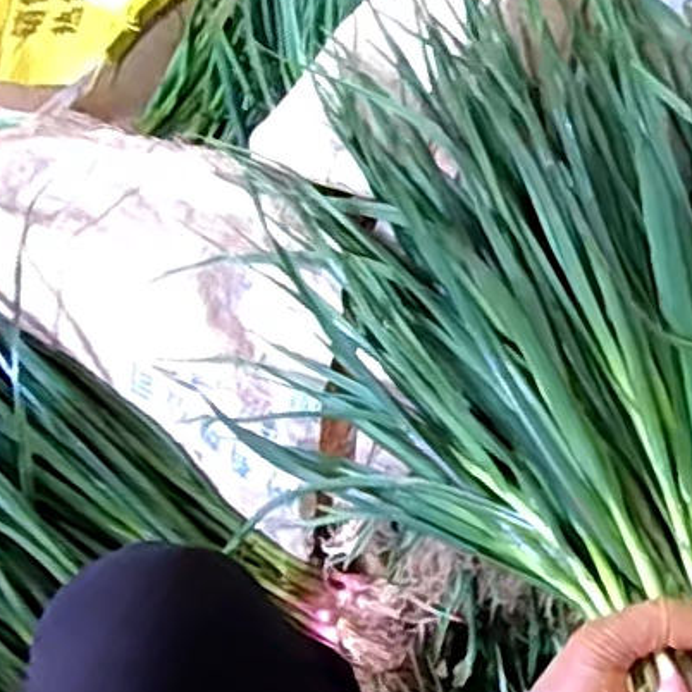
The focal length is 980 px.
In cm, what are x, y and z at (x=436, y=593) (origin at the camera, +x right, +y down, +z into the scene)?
(7.1, 19.0, 74.6)

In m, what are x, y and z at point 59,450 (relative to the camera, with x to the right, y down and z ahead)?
(-0.225, 0.084, 0.807)

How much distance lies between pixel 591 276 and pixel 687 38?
0.210 m

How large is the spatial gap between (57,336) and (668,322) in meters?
0.535

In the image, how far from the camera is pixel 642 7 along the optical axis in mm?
628

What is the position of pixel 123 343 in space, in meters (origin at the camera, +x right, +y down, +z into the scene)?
(-0.176, -0.002, 0.808)

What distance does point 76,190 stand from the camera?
2.741ft

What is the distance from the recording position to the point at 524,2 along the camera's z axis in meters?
0.644

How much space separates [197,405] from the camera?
77.1 cm

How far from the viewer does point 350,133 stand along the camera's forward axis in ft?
2.188

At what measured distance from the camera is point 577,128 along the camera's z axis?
1.918 ft

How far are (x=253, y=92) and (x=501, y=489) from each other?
0.558 metres

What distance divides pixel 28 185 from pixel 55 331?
5.31 inches

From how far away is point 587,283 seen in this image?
503 millimetres

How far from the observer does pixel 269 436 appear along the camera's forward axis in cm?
71.6

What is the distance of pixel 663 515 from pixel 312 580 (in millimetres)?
383

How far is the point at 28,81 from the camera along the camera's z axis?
113.3 cm
